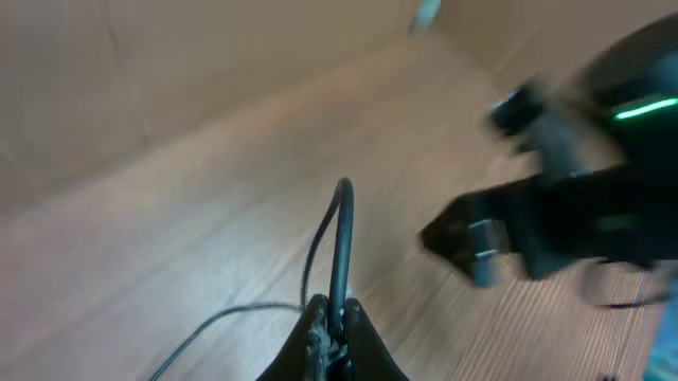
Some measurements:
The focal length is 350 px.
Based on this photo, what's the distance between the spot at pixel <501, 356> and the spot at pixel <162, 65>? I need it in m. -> about 0.635 m
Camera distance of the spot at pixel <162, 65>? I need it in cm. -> about 42.4 cm
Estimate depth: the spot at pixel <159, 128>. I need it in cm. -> about 50.4 cm
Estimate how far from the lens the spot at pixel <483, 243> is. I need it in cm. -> about 23.7 cm
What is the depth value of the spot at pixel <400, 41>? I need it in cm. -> about 82.6 cm
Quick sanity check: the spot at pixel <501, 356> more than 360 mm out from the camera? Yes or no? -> yes
